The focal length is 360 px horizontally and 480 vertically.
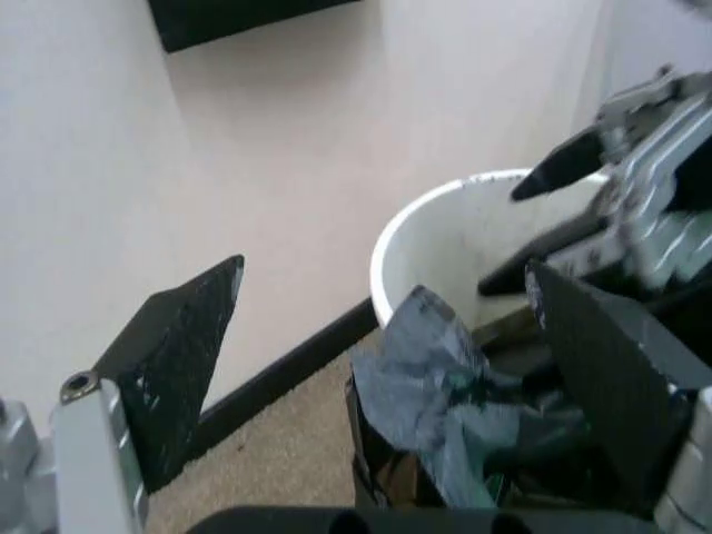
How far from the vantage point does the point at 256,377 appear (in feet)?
1.872

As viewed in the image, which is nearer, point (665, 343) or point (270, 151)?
point (665, 343)

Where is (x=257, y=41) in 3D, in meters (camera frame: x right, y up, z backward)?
(-0.119, 0.211, -0.440)

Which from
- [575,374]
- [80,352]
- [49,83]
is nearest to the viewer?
[575,374]

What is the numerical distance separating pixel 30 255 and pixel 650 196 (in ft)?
1.661

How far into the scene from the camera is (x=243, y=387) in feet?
1.842

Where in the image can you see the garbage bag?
(445, 389)

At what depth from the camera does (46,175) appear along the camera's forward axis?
358 mm

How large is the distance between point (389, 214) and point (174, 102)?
0.358 metres

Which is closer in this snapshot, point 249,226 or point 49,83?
point 49,83

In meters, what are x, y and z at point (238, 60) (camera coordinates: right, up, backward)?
(-0.140, 0.190, -0.433)

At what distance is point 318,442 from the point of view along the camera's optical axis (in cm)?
53.5

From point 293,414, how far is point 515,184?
1.348ft

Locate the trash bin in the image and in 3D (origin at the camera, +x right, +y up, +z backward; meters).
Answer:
(434, 234), at (0.086, 0.029, -0.387)

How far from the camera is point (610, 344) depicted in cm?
8.7

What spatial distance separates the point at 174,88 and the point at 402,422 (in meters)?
0.390

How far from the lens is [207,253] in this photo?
1.552ft

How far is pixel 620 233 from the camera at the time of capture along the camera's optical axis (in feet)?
0.477

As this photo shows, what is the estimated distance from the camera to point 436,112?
2.062ft
